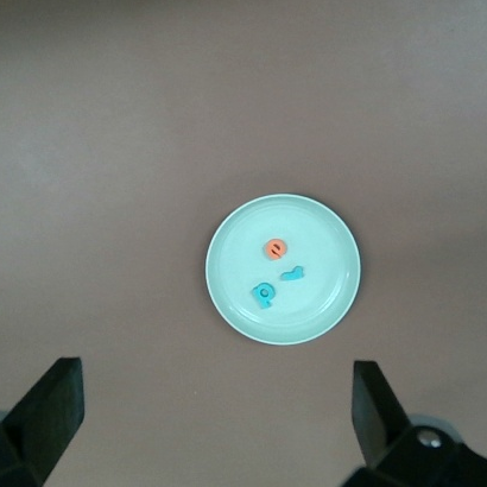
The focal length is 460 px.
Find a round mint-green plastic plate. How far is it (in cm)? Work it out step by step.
Position in the image: (309, 303)
Opposite edges: (206, 269), (360, 269)
Size in the image = 360 - 206 = 154 px
Actual size ~ 19.9 cm
Depth = focal length * actual size / size in the image = 460 * 19.9 / 154 = 59.4 cm
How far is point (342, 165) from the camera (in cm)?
59.9
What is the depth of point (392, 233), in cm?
60.6
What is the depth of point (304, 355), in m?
0.625
